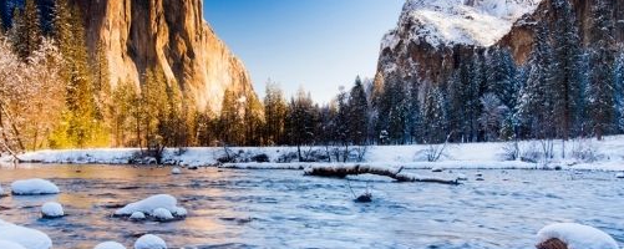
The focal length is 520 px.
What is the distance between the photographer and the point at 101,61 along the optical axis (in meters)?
78.7

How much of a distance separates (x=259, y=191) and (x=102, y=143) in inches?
2172

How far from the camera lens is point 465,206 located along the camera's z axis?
1582cm

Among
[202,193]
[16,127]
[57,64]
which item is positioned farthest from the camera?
[57,64]

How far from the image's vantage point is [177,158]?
52.0 metres

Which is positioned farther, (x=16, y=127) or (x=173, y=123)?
(x=173, y=123)

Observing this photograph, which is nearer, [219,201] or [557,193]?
[219,201]

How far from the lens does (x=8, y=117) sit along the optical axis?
5041 cm

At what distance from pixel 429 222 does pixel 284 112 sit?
6679 centimetres

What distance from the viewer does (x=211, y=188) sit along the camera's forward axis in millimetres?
21558

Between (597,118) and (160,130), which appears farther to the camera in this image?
(160,130)

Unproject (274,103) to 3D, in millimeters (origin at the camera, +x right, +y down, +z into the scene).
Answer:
(-5770, -3141, 79202)

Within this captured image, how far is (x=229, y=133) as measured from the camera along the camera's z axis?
7972cm

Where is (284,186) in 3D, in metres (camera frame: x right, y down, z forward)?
(-1.26, 2.83, 23.61)

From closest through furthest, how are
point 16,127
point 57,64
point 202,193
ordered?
point 202,193, point 16,127, point 57,64

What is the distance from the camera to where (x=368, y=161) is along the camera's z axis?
47968 mm

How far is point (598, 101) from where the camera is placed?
54808 millimetres

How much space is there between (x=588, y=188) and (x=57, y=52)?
2379 inches

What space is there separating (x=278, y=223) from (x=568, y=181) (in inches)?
773

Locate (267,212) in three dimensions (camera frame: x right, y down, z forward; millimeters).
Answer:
(-1237, 2416, 14127)

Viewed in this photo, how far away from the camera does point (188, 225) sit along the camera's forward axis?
37.2ft

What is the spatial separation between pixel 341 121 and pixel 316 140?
4289mm

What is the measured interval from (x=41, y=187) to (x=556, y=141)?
4899cm
